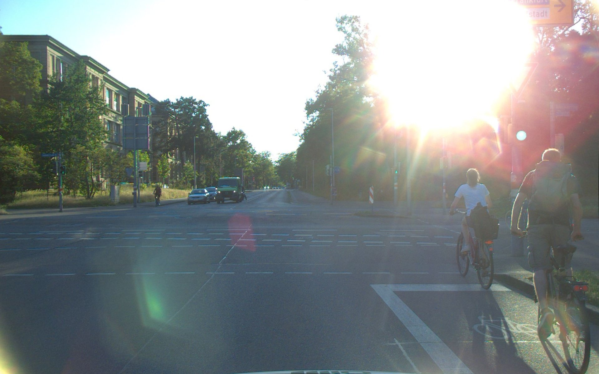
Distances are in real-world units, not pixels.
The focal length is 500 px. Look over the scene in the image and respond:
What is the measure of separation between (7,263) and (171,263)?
11.3ft

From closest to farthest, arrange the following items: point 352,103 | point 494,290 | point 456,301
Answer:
point 456,301 < point 494,290 < point 352,103

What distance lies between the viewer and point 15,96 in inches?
2076

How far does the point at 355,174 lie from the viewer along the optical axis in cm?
4737

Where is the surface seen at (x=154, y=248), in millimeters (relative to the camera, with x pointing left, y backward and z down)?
(3693, -12450, 1516)

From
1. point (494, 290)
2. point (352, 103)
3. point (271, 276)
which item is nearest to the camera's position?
point (494, 290)

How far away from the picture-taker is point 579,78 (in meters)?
38.7

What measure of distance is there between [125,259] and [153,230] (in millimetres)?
7267

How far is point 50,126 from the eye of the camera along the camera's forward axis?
154ft

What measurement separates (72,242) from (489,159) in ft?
115

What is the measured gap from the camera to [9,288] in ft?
25.3

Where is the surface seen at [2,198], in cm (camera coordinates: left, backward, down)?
(2190, -3646, 102)

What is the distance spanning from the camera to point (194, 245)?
42.6 feet

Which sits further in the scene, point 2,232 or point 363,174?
point 363,174

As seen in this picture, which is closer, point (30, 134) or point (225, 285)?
point (225, 285)

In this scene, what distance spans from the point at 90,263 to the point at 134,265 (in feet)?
3.09

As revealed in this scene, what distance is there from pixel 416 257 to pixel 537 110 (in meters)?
32.2

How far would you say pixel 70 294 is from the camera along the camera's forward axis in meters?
7.24

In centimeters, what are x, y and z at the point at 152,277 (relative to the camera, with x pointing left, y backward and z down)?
(256, -850, 150)

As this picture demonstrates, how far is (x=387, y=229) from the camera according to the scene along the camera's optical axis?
17.1 metres

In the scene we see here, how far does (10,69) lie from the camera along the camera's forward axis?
45842mm

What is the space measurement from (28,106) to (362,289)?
180ft

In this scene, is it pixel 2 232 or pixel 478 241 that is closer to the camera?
pixel 478 241
